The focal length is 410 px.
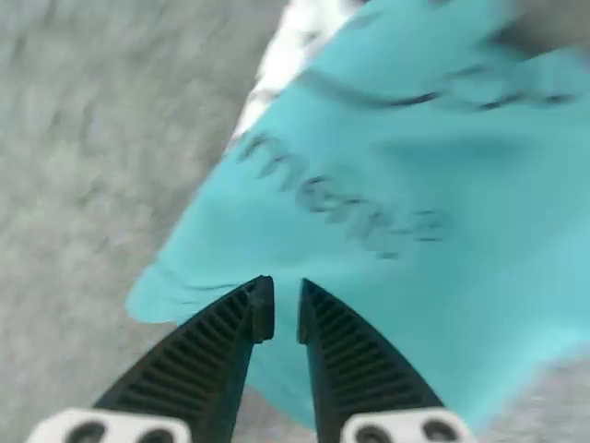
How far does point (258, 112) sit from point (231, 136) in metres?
0.03

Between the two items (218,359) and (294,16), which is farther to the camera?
(294,16)

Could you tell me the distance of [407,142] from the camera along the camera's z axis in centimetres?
16.9

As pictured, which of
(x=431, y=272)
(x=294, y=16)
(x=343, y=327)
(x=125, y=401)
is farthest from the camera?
(x=431, y=272)

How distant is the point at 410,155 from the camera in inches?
6.72

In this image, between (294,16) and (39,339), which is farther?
(39,339)

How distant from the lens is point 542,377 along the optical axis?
24.3 centimetres

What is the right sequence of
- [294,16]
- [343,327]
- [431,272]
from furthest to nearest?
[431,272] → [294,16] → [343,327]

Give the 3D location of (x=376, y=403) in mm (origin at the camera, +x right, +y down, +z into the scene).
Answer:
(14, 36, 83)

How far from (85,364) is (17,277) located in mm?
60

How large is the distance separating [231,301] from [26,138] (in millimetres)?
141

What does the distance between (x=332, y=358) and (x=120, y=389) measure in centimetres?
4.5

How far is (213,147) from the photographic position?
192 mm

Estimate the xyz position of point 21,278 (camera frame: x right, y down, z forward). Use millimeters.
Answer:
(-145, 29, 214)

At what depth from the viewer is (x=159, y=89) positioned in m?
0.18

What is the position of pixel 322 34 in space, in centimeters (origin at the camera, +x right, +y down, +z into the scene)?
(0.7, -7.0, 15.6)

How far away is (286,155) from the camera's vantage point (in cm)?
16.4

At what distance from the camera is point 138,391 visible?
8.2cm

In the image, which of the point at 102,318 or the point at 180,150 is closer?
the point at 180,150

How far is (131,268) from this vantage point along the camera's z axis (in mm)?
213

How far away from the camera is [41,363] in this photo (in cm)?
23.3

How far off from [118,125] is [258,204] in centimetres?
7.8

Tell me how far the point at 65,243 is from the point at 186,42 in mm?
114
